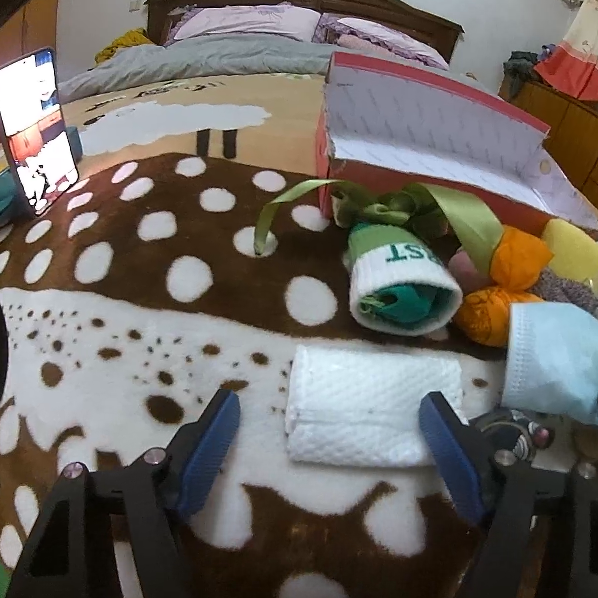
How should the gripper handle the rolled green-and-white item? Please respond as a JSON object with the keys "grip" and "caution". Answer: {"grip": "gentle pinch around the sides", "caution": "avoid letting it unroll or catching the nearby ribbon"}
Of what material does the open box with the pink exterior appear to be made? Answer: Cardboard or stiff paperboard
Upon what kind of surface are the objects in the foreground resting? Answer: The objects are resting on a soft, brown, white and beige patterned blanket.
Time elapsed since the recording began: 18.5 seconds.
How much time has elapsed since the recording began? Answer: 18.5 seconds
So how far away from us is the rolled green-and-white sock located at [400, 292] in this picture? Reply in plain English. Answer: In this image, the depth of the rolled green-and-white sock located at [400, 292] is roughly 0.13 m.
